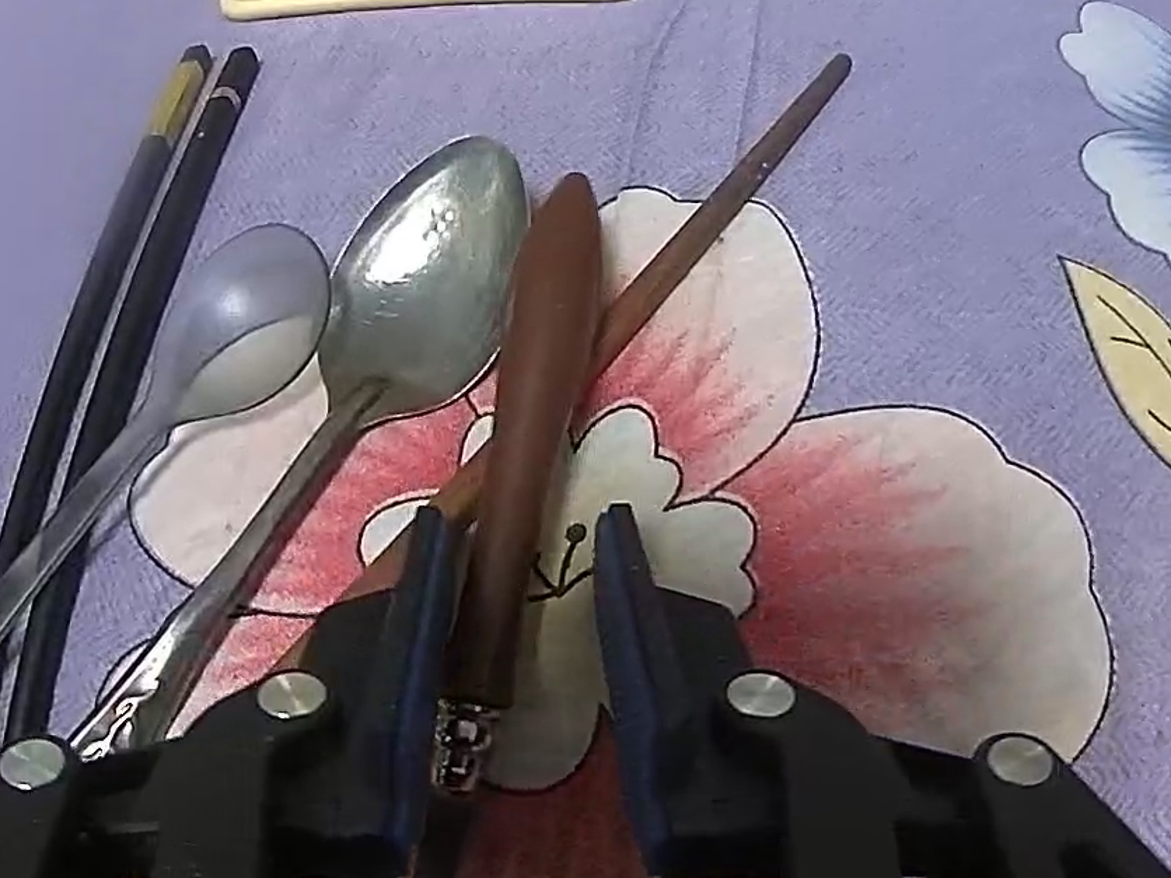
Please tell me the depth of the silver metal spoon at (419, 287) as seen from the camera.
14.6 cm
